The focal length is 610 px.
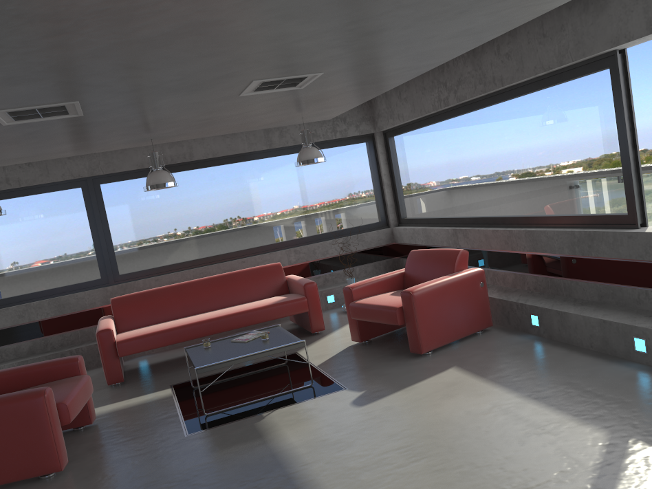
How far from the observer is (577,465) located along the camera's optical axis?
340 centimetres

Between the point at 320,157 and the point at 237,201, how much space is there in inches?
79.4

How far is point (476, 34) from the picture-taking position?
14.1ft

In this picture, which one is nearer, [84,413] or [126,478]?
[126,478]

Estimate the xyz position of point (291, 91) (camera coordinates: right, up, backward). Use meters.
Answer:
(-0.30, 1.33, -5.35)

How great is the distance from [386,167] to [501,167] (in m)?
2.82

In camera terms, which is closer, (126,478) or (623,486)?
(623,486)

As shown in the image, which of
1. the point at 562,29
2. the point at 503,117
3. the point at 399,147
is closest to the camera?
the point at 562,29

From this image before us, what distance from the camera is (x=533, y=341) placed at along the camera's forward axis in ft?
18.9

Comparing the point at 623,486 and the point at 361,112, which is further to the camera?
the point at 361,112

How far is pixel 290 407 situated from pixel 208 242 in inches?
164

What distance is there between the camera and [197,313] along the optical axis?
774 centimetres

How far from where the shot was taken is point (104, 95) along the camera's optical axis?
13.6 ft

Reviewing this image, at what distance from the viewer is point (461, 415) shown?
14.3ft

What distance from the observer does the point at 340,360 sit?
625 centimetres

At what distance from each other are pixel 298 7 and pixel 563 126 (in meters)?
3.77

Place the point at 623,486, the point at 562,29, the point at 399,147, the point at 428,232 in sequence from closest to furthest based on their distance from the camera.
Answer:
1. the point at 623,486
2. the point at 562,29
3. the point at 428,232
4. the point at 399,147

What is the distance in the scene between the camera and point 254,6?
9.19 ft

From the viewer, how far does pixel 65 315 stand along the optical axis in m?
8.09

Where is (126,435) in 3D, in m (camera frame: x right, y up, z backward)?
(-1.69, -1.62, -5.17)

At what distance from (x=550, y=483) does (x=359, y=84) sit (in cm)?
372

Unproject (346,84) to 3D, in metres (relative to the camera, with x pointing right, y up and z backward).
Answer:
(0.19, 1.43, -5.47)

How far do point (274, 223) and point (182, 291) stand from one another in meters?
1.93
